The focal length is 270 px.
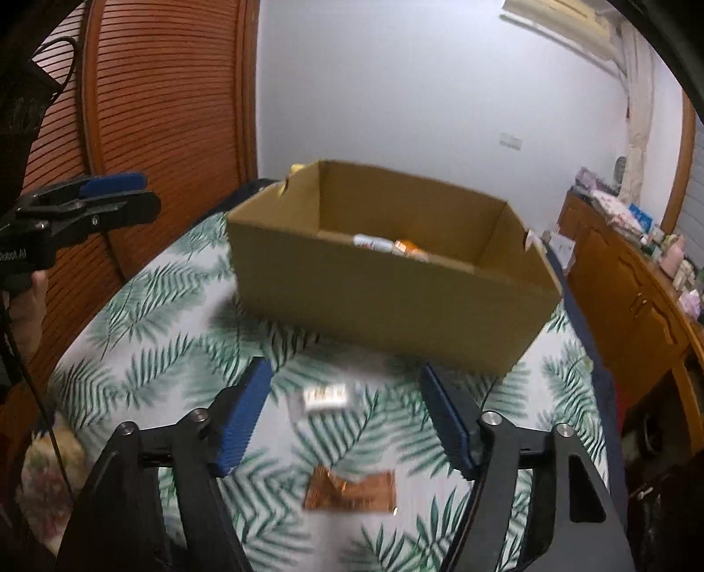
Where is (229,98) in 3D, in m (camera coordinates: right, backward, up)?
(-0.480, -0.848, 0.814)

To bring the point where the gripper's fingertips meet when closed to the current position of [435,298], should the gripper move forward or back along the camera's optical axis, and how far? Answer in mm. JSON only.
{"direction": "forward", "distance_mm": 82}

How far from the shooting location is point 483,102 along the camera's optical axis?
1.352 metres

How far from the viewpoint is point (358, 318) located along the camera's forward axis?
9.99 inches

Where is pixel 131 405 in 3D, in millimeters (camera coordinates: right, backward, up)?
(-214, -193, -114)

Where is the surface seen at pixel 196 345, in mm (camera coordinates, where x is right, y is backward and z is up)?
(-162, -264, -58)

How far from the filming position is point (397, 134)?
1709mm

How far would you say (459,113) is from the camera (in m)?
1.468

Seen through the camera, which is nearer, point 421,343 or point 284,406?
point 284,406

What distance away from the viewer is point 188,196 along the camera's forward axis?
840mm

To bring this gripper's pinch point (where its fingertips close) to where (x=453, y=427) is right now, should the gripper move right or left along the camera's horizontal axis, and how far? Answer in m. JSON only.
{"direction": "right", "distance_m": 0.035}

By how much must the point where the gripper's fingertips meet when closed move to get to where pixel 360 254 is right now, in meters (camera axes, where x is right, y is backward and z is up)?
(0.011, -0.074, 0.066)

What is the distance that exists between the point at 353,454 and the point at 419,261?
16.3 cm

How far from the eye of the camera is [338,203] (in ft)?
1.421

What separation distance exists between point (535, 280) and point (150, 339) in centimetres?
42.8

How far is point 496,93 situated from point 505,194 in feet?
2.588

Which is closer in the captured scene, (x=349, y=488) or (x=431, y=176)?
(x=349, y=488)

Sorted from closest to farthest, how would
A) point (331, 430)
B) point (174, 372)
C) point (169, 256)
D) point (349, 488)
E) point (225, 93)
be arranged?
point (349, 488) < point (331, 430) < point (174, 372) < point (169, 256) < point (225, 93)

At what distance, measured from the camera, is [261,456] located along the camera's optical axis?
0.185m

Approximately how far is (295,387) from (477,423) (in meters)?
0.196

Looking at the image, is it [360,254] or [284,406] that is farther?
[284,406]

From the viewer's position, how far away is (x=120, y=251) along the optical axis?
23.64 inches

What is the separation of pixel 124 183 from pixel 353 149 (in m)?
2.004

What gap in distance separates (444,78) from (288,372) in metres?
2.023

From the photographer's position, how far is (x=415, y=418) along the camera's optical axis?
22.1cm

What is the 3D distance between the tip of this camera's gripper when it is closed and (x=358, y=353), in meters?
0.149

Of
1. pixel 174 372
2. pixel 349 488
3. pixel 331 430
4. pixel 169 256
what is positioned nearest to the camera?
pixel 349 488
